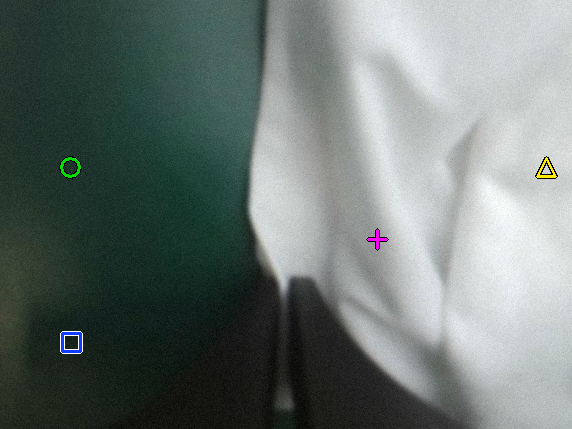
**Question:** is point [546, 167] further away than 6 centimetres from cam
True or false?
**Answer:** True.

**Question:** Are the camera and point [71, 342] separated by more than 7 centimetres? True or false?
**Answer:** True.

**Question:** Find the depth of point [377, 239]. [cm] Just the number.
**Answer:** 11.3

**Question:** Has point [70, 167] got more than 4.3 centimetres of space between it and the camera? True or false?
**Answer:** True.

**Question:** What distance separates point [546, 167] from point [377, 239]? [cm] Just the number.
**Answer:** 5.1

